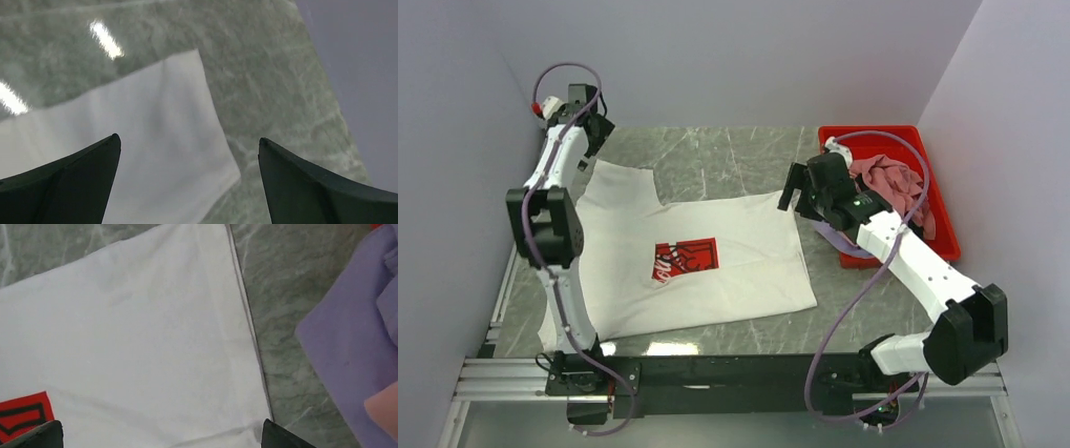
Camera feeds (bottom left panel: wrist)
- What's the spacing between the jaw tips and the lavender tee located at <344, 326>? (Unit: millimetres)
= 139
